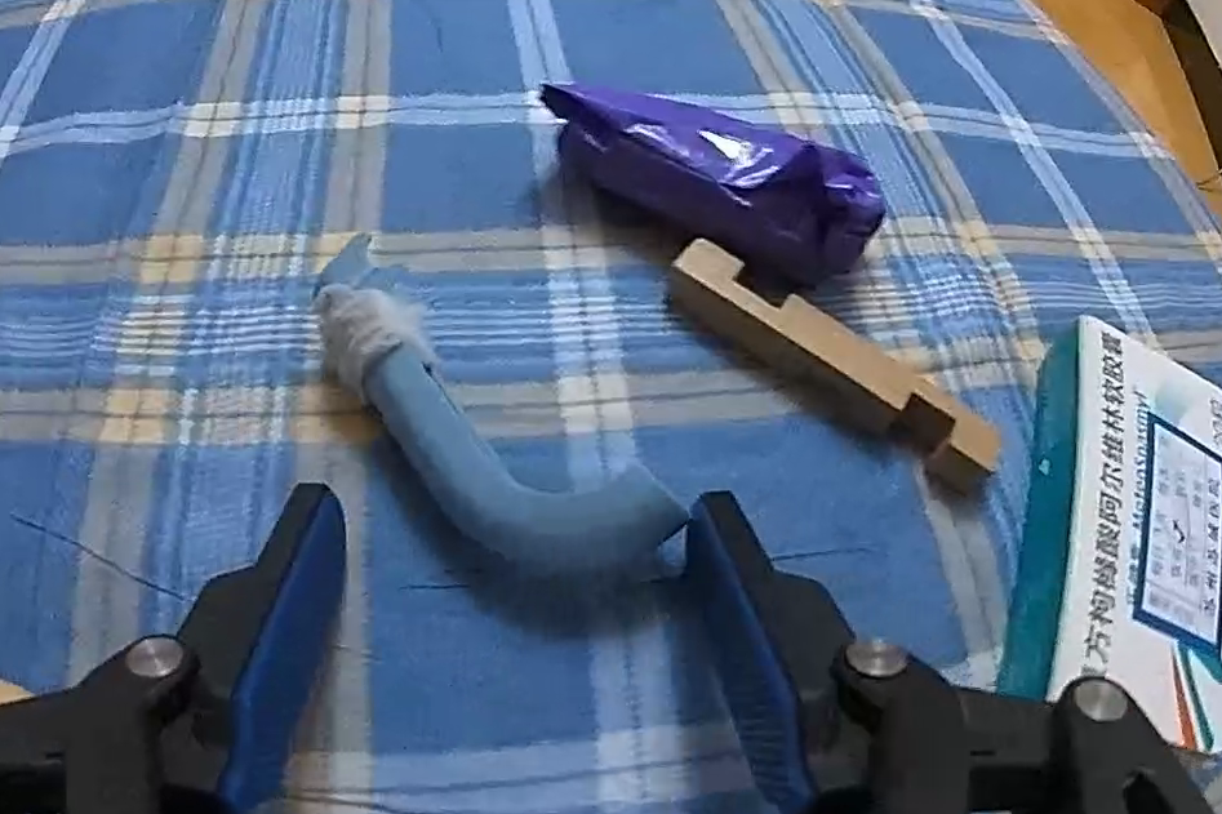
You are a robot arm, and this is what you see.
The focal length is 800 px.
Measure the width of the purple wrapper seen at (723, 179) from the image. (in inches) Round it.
It measures about 1 in.
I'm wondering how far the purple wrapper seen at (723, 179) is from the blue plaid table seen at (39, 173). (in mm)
Roughly 163 mm in a straight line.
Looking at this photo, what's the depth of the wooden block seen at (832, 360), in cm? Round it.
Estimated at 14 cm.
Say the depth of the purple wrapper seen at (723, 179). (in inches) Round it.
It's about 6 in away.
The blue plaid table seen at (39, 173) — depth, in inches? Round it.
I'd estimate 7 in.
